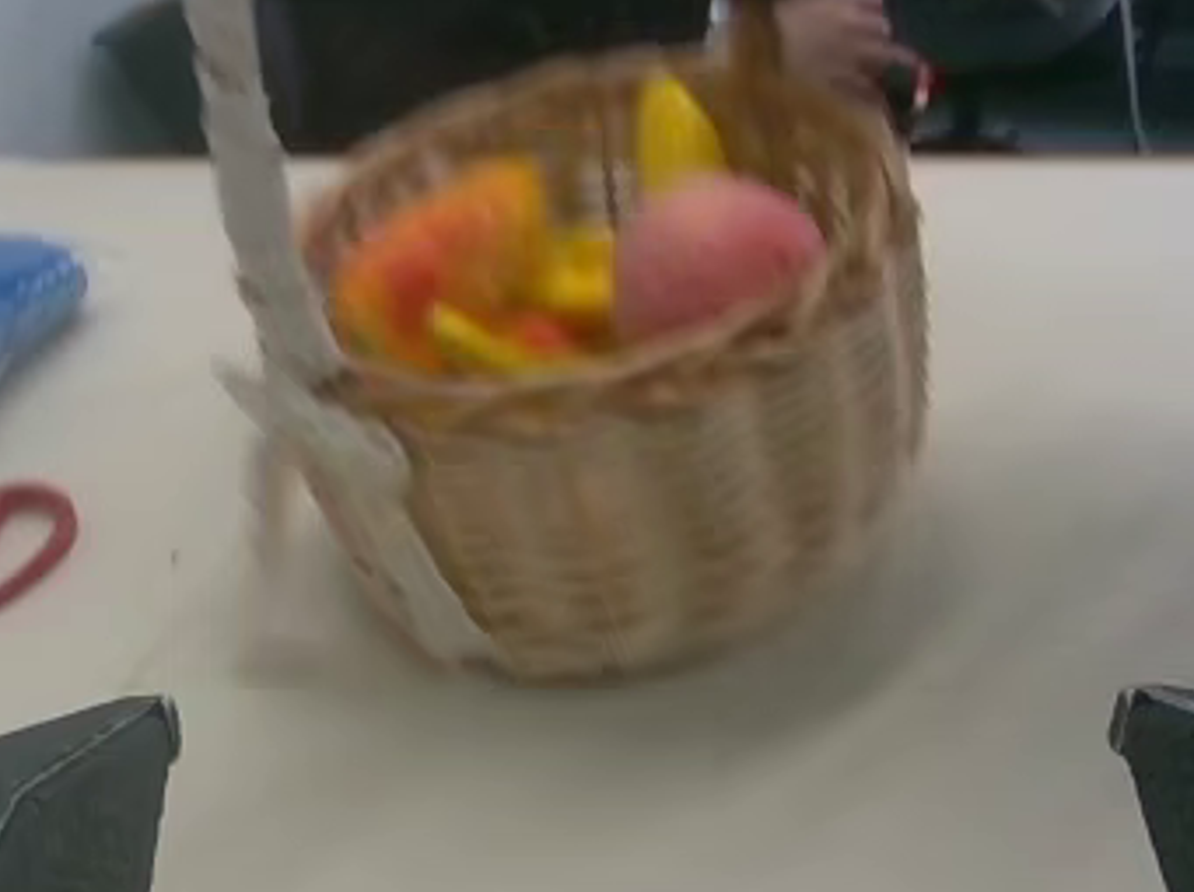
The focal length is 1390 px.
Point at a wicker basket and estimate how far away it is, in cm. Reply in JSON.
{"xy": [604, 519], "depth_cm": 34.0}
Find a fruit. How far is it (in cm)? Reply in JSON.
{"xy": [719, 246], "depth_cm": 36.7}
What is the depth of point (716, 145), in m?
0.428
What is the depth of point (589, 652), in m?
0.378
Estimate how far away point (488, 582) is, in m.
0.365
